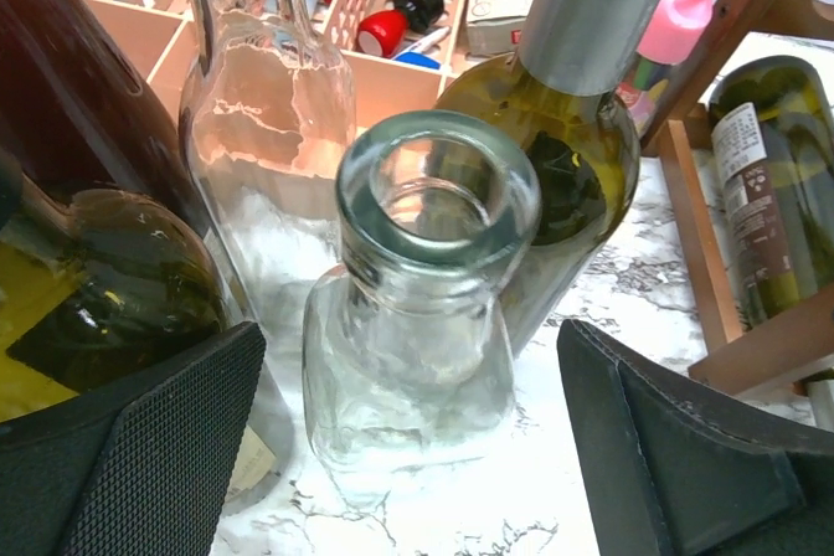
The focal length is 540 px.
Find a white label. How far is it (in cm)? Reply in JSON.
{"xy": [739, 147], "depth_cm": 36.5}
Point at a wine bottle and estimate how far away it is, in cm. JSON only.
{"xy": [538, 91], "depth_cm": 14.1}
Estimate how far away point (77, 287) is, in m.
0.108
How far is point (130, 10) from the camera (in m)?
0.325
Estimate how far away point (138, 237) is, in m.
0.125
